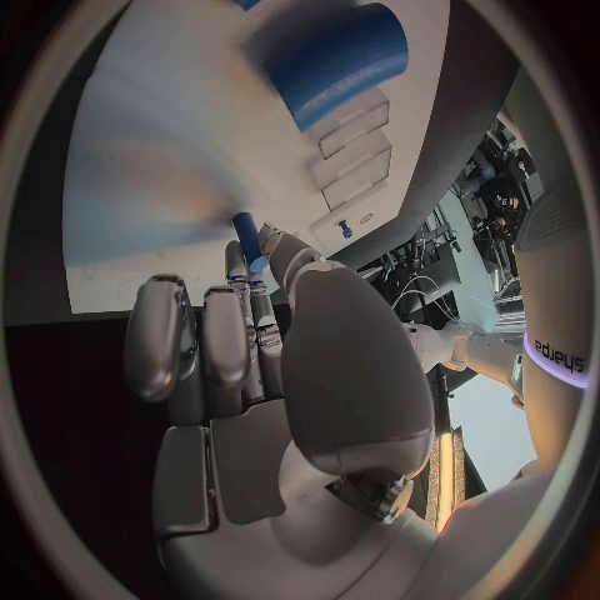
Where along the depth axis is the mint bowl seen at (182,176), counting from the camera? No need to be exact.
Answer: I can't see the mint bowl here.
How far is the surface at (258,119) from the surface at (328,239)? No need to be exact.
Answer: The Euclidean distance from the surface at (258,119) to the surface at (328,239) measures 0.20 meters.
